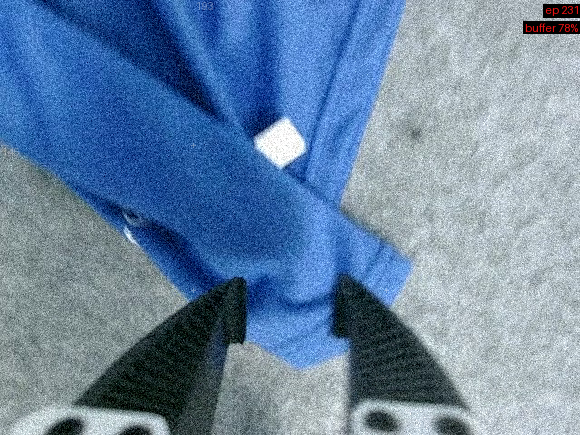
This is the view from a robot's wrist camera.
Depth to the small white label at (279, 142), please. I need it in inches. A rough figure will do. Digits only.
7

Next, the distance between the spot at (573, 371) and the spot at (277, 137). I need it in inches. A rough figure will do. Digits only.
7

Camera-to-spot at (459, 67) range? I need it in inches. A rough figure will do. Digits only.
8

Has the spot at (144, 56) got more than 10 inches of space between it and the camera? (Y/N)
N

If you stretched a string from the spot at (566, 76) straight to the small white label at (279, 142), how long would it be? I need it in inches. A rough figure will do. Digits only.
5

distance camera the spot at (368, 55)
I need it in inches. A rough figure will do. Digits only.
7

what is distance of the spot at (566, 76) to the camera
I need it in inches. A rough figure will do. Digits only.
7

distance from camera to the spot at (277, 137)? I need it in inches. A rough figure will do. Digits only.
7

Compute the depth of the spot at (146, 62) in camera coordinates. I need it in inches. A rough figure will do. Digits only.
8

